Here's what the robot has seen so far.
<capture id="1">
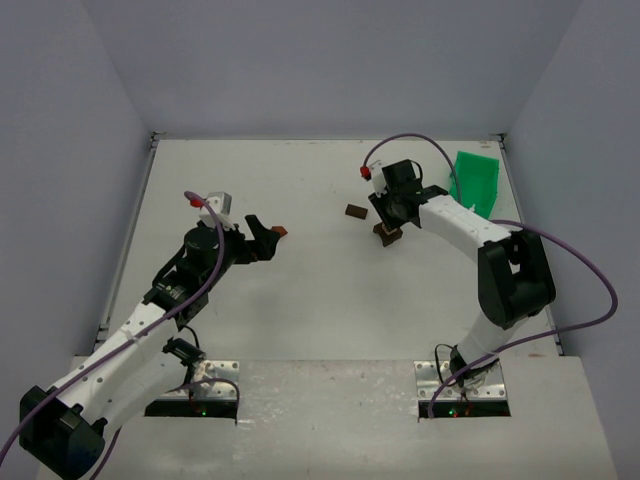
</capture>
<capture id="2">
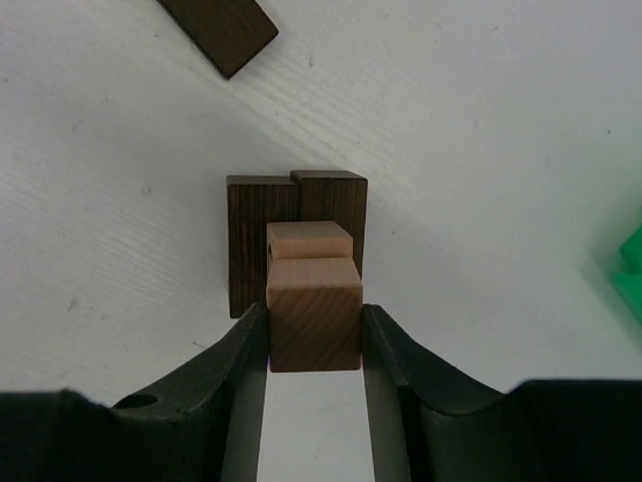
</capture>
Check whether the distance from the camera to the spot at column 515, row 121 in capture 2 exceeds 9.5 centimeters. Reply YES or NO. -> YES
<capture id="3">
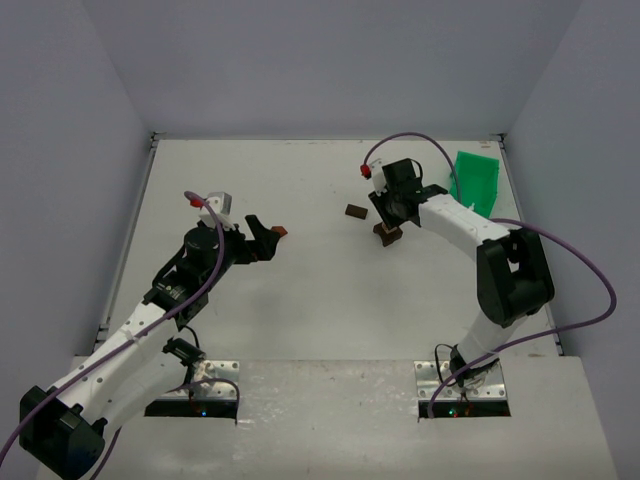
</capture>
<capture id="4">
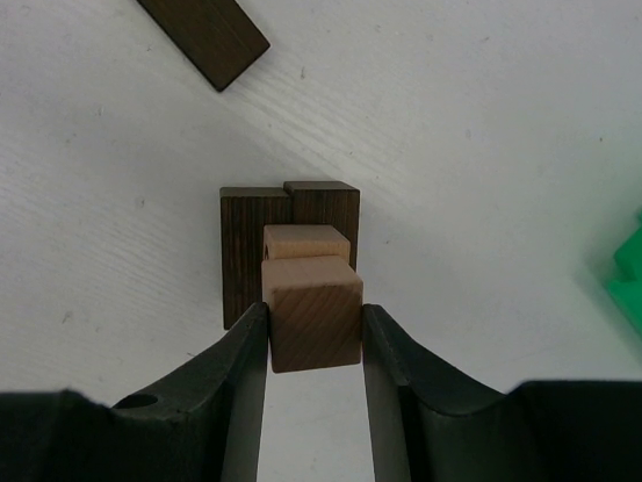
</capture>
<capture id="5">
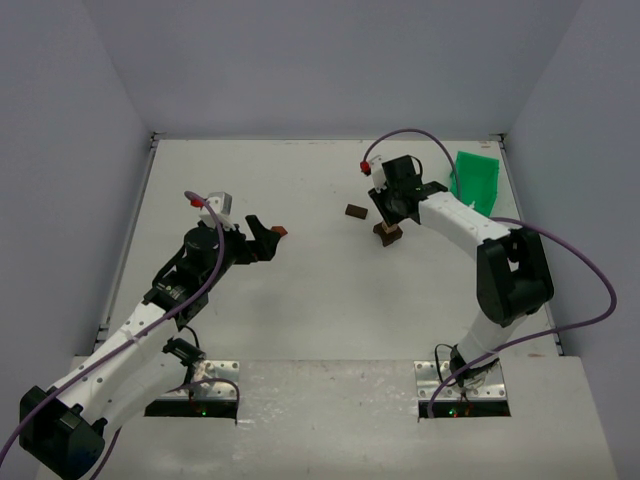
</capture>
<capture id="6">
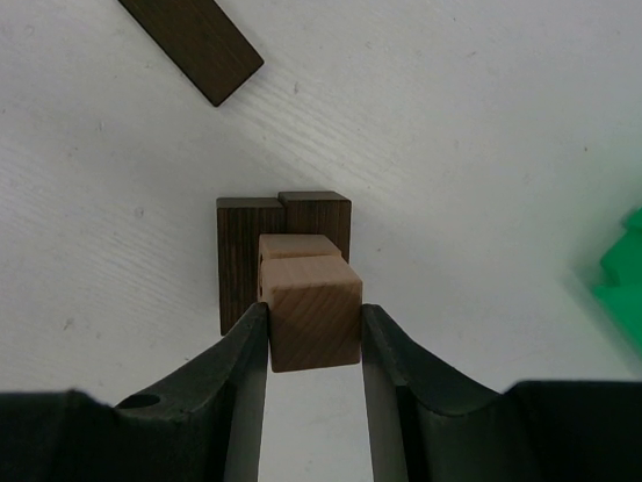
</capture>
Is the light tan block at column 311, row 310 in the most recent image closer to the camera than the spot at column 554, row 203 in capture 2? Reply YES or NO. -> YES
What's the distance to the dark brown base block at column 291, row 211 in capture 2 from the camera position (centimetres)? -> approximately 19.2 centimeters
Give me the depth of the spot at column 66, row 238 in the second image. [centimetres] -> approximately 20.4 centimeters
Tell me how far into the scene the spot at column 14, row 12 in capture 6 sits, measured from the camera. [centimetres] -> approximately 18.7 centimeters
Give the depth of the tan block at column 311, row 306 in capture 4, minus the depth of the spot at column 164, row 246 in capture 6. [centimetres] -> -8.3 centimeters
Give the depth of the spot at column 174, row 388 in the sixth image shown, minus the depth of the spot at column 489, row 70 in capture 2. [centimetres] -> -14.4 centimeters
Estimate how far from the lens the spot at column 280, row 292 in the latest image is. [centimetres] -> approximately 13.6 centimeters
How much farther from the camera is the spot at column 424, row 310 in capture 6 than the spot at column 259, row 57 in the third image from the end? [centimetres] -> 5.6 centimeters
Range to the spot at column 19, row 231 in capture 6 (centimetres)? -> approximately 20.5 centimeters
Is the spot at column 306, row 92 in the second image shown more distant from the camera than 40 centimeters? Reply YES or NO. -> NO
